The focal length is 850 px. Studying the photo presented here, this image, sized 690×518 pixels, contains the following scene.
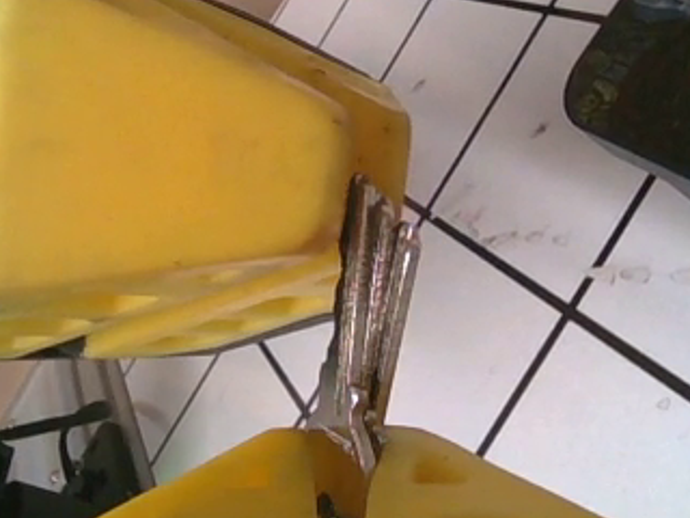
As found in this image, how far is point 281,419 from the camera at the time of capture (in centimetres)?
39.1

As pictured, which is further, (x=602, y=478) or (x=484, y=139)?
(x=484, y=139)

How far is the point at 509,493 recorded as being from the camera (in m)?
0.078

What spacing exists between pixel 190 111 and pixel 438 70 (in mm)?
340

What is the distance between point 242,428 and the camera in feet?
1.365

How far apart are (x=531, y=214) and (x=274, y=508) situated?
0.824 feet

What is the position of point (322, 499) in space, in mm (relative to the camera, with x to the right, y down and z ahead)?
(-2, 21, 78)

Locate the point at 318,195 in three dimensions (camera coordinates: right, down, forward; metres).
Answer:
(-0.003, -0.006, 0.081)

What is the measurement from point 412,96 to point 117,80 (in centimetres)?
34.7

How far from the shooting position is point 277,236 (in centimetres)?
8.0

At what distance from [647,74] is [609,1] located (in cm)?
16.0

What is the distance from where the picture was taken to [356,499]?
7.9 cm

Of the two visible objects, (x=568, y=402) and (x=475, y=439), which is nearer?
(x=568, y=402)

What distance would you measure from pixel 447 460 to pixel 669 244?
197 mm

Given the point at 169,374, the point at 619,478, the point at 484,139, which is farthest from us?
the point at 169,374

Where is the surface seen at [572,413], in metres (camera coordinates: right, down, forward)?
(0.068, 0.046, 0.264)

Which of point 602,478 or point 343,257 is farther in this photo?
point 602,478

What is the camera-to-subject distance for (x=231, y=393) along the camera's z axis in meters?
0.438

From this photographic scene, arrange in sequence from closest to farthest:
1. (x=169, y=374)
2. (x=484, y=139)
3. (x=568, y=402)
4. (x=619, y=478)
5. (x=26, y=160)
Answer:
(x=26, y=160)
(x=619, y=478)
(x=568, y=402)
(x=484, y=139)
(x=169, y=374)

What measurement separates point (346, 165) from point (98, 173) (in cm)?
2.3

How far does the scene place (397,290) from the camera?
0.282ft

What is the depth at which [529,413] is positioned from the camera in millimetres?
277

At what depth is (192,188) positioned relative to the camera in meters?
0.078
